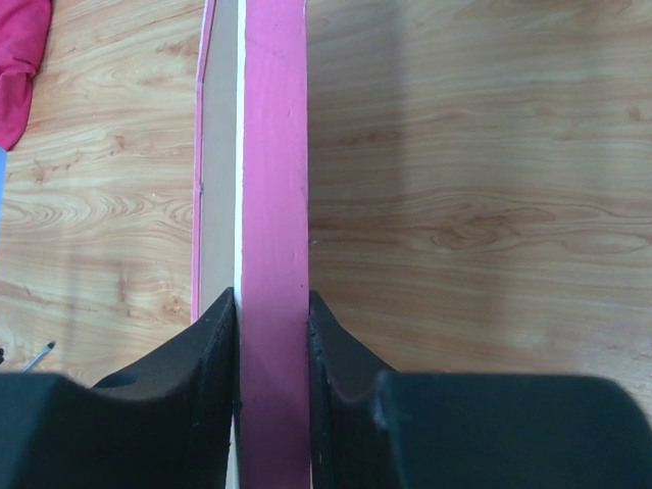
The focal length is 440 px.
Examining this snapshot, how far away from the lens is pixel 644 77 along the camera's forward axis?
0.948ft

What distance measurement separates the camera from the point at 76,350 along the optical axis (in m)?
0.532

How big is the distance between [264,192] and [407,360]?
9.94 inches

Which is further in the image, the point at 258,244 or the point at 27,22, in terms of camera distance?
the point at 27,22

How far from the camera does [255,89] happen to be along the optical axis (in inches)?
4.90

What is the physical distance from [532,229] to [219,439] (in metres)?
0.275

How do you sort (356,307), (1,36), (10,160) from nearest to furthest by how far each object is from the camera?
(356,307)
(1,36)
(10,160)

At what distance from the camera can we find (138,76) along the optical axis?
1.714ft

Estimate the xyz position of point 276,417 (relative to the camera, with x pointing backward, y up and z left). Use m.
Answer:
(-0.119, -0.047, 0.014)

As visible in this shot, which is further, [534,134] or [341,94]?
[341,94]

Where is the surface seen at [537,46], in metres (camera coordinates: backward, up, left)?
(-0.319, 0.140, -0.148)

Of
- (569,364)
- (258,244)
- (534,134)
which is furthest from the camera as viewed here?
(534,134)

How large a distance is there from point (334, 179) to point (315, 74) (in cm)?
10.3

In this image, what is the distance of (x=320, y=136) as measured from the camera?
1.289 feet

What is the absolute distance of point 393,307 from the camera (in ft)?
1.144

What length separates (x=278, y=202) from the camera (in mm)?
124

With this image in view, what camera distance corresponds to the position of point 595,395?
0.035m

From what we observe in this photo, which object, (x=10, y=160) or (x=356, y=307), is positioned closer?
(x=356, y=307)

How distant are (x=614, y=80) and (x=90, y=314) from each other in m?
0.565

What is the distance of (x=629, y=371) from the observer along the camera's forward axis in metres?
0.279

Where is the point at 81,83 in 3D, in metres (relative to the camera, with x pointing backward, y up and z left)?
(-0.580, 0.224, 0.340)

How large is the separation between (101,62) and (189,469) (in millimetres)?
630
